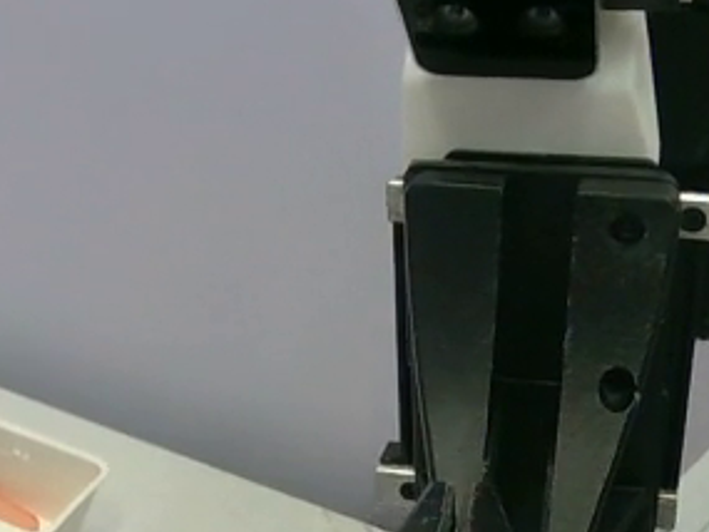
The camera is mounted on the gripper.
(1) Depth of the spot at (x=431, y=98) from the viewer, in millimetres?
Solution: 224 mm
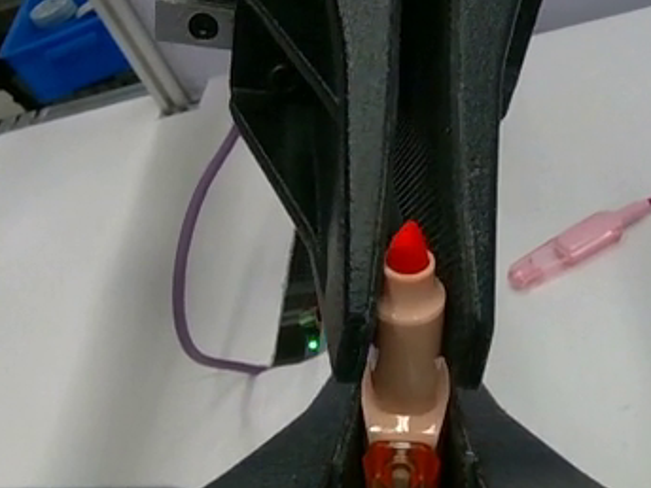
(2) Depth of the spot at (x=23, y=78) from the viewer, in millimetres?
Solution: 1079 mm
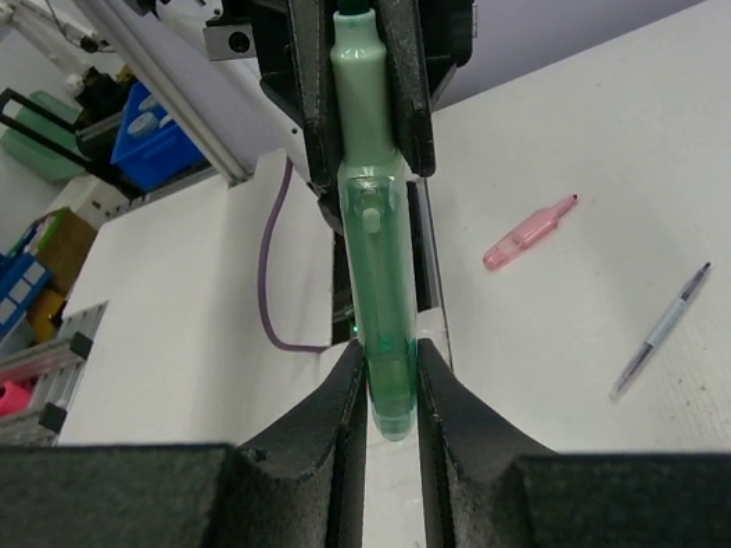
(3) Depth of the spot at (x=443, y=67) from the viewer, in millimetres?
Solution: 147 mm
